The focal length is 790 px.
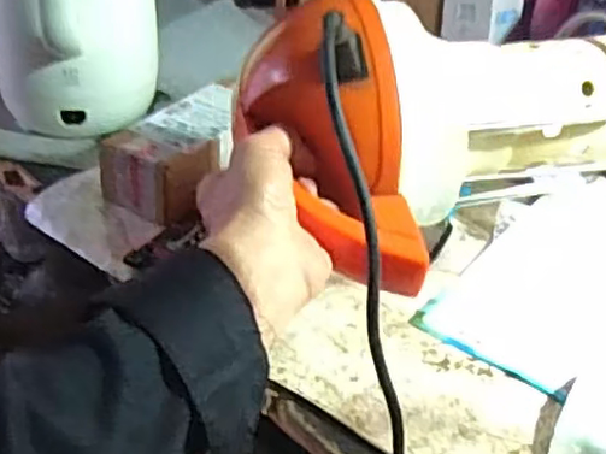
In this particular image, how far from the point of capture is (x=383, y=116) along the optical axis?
0.447 m

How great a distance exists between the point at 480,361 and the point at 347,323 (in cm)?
9.6

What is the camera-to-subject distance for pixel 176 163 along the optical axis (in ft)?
2.129

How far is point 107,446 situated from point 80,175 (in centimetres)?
45.0

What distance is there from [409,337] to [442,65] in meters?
0.197

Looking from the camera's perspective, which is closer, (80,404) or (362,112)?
(80,404)

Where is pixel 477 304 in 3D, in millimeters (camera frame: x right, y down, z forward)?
(133, 59, 616)

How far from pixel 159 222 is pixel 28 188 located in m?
0.158

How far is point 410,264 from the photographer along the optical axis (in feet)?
1.445

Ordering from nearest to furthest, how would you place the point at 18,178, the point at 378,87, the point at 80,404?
1. the point at 80,404
2. the point at 378,87
3. the point at 18,178

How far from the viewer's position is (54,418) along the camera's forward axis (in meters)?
0.316

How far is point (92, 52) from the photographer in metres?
0.736

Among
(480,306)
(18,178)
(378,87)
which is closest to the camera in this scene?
(378,87)

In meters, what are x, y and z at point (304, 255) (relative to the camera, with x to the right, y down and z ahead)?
(0.000, 0.015, 0.424)

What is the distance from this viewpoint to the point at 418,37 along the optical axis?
0.491 m

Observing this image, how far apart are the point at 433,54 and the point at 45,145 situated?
453mm

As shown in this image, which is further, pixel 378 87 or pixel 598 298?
pixel 598 298

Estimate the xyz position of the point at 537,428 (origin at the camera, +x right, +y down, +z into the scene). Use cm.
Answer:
(14.7, 12.7, 51.1)

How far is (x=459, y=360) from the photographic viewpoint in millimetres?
560

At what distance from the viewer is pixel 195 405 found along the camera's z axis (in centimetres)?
35.0

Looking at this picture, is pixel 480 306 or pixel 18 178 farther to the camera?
pixel 18 178

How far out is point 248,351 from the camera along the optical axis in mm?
378

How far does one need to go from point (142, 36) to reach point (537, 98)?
0.442 meters
